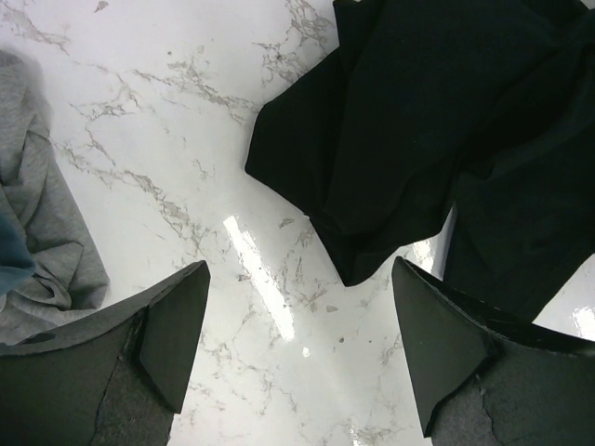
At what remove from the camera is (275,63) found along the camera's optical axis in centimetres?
30.4

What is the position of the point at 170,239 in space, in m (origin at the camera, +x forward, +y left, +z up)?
(0.319, 0.116, -0.013)

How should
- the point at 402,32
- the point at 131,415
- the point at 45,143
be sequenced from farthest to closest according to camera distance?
the point at 45,143
the point at 402,32
the point at 131,415

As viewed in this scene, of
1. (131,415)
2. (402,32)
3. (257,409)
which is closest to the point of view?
(131,415)

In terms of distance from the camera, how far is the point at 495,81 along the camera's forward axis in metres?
0.257

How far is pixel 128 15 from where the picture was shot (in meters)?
0.290

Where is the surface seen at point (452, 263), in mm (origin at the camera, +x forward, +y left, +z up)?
(334, -137, -36)

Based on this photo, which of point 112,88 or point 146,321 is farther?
point 112,88

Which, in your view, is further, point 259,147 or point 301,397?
point 301,397

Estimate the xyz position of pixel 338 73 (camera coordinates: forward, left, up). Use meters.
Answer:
(0.287, -0.028, 0.119)

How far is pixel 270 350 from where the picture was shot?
13.46 inches

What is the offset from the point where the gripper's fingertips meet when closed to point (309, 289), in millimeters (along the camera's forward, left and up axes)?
(186, -7, -41)

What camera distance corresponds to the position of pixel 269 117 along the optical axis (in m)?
0.294

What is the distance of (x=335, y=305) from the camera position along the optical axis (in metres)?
0.340

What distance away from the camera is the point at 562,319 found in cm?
35.9

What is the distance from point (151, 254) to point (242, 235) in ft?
0.268

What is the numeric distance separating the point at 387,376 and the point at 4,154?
37.9 centimetres

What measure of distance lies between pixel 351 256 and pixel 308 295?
5.7 centimetres

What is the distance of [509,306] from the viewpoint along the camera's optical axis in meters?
0.349

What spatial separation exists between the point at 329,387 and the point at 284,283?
115 millimetres

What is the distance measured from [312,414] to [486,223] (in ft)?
0.800

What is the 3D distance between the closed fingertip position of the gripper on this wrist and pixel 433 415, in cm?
7.0

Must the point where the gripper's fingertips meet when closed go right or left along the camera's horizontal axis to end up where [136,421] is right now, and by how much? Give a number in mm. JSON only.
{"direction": "left", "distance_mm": 38}

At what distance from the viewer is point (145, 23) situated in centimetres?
29.2

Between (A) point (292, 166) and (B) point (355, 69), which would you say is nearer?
(B) point (355, 69)

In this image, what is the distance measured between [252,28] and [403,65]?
0.129 m

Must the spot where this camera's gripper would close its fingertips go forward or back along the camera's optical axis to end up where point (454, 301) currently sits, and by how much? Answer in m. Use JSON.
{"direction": "back", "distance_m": 0.049}
